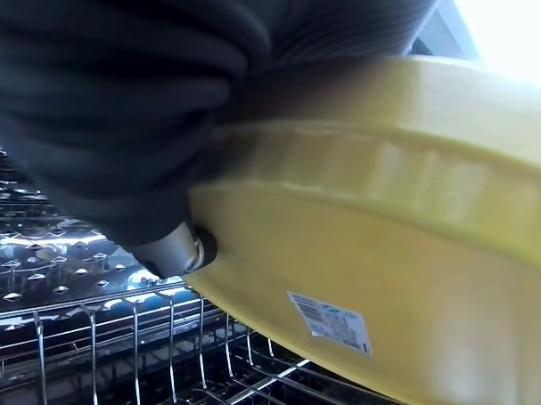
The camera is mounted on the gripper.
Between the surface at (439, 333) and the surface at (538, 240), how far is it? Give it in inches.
About 2.4 in.
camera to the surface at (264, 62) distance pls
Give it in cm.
Approximately 6.6 cm.
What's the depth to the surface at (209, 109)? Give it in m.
It's roughly 0.061 m from the lens.
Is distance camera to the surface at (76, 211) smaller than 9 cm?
Yes
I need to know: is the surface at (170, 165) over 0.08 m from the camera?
No
